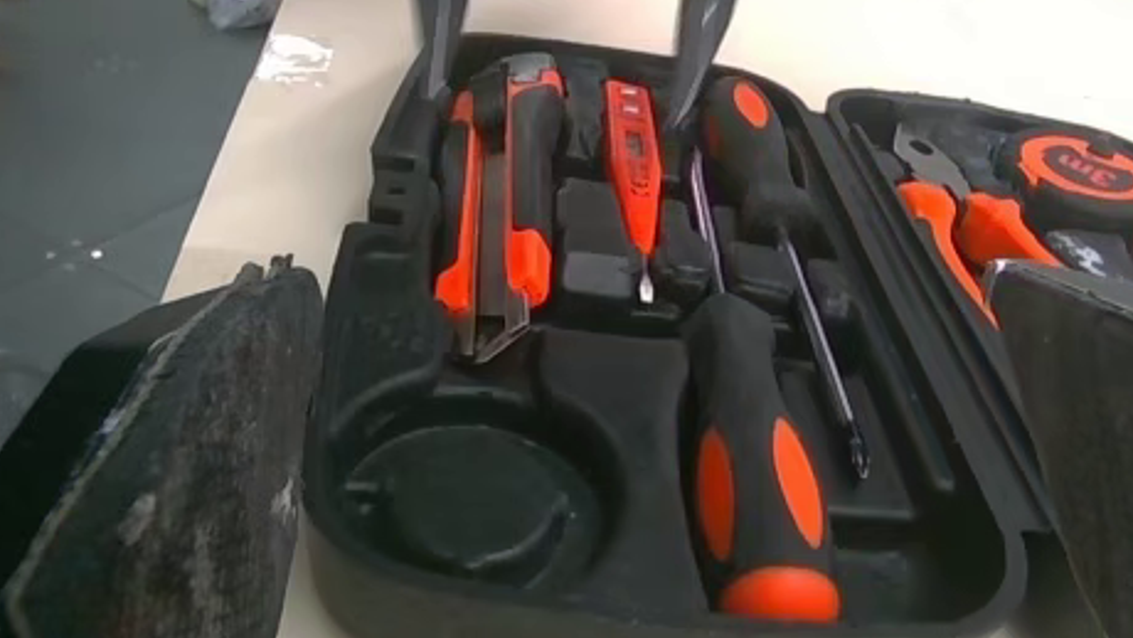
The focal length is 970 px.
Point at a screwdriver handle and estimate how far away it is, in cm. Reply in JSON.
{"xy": [764, 525], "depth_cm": 19.4}
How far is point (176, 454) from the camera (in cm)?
6.5
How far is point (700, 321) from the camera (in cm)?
24.9
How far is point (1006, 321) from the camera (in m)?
0.096
